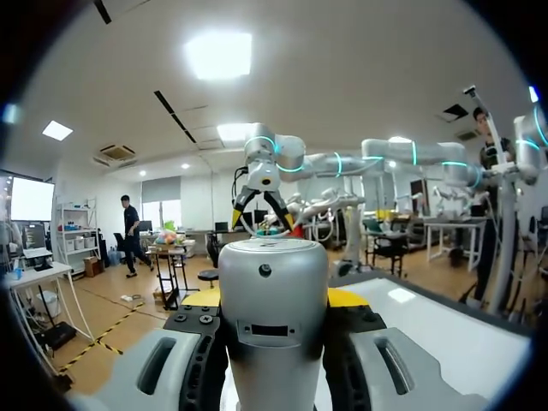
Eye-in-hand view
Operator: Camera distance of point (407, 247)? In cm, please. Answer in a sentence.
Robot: Point (407, 247) lies at roughly 208.5 cm from the camera.
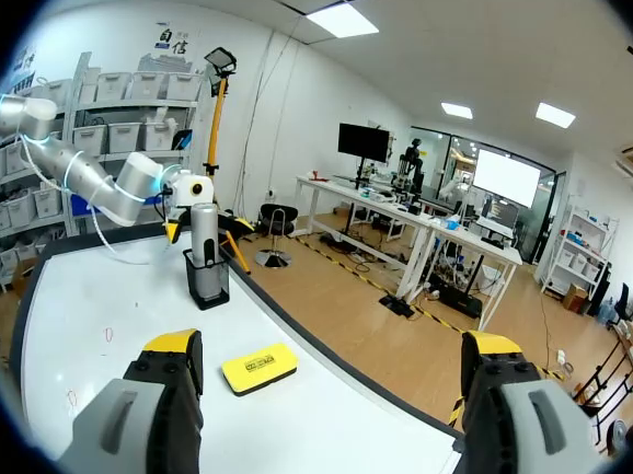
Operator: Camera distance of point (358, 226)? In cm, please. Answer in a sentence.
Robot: Point (358, 226) lies at roughly 374.3 cm from the camera.
